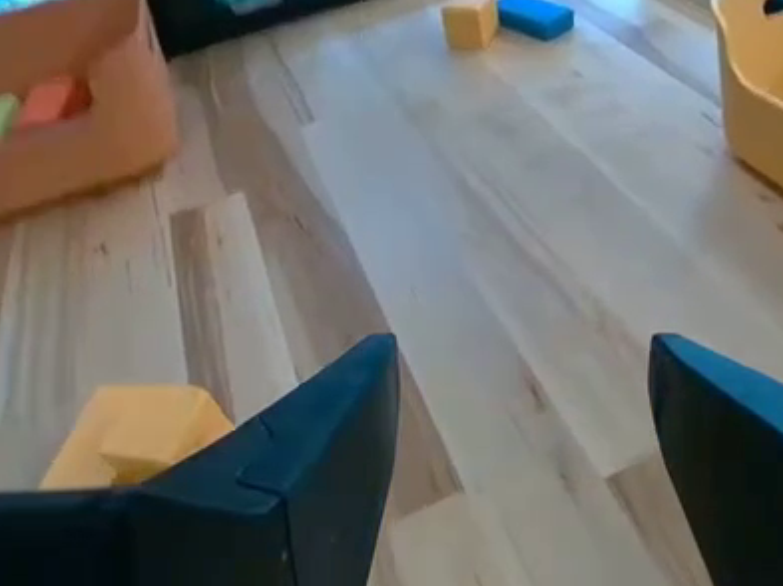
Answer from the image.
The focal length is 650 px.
> For the gripper to line up with the tan-orange block at (469, 14), what vertical move in the gripper's own frame is needed in cm? Number only. Use signs: + is down.
-5
> how far ahead along the gripper direction is the tan-orange block at (469, 14)
Answer in cm. Number only.
39
> What is the forward (approach-axis) distance from the jaw tips to the red block at (56, 98) in cm? Number only.
34
> Estimate the left/right move needed to align the gripper with the red block at (56, 98). Answer in cm. Number only. Count right as positive.
-29
> Based on this wrist cam shot, is the tan-orange block at (469, 14) left of where the TCP is now? Write 1 for yes and 0 for no.
1
